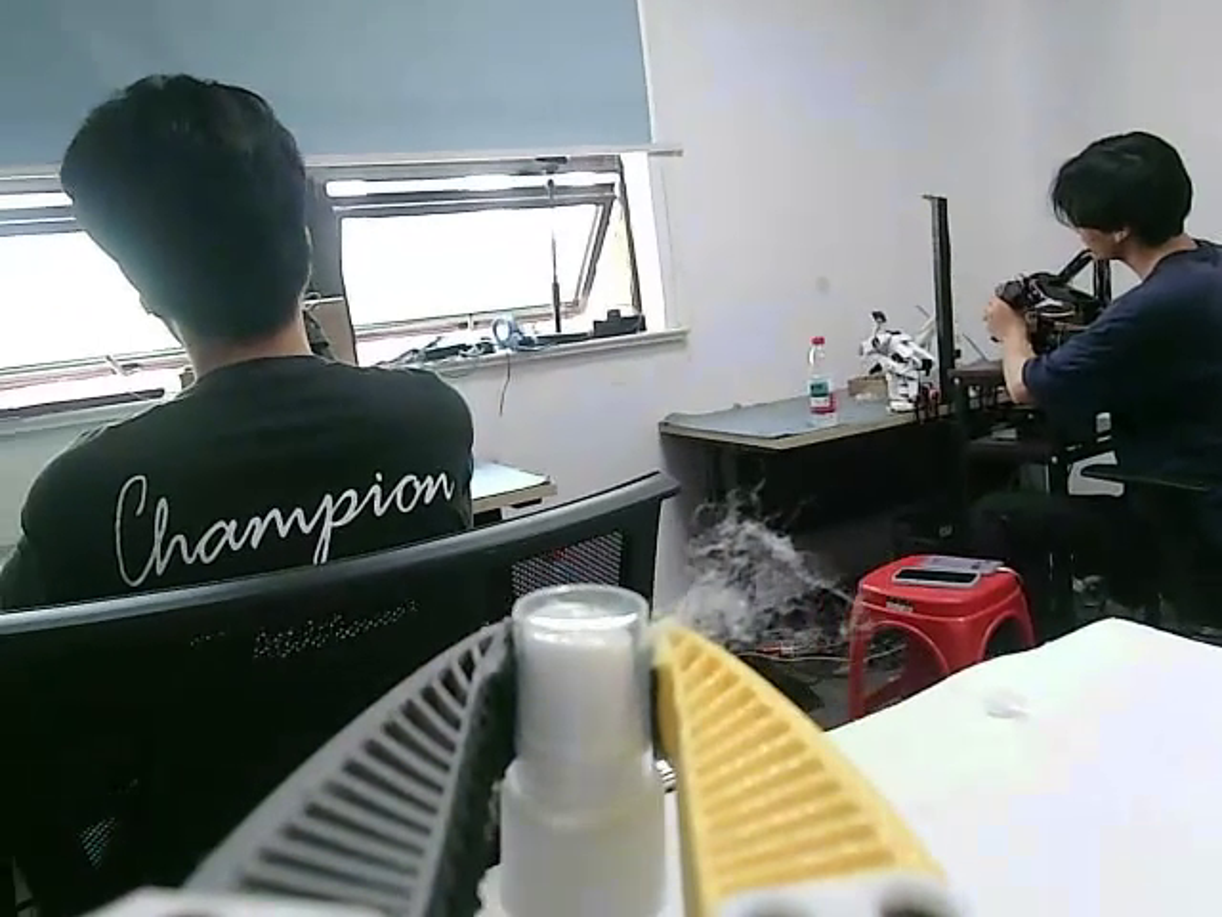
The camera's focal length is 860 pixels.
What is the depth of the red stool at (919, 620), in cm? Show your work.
Real size ≈ 35.8 cm
Edges: (849, 650), (1019, 580)
Size in the image = √((1019 - 849)² + (650 - 580)²) = 184 px
Depth = focal length × real size / size in the image = 860 × 35.8 / 184 = 167.3 cm
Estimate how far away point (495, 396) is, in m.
2.321
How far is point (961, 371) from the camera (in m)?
2.058
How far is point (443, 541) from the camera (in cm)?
52.5
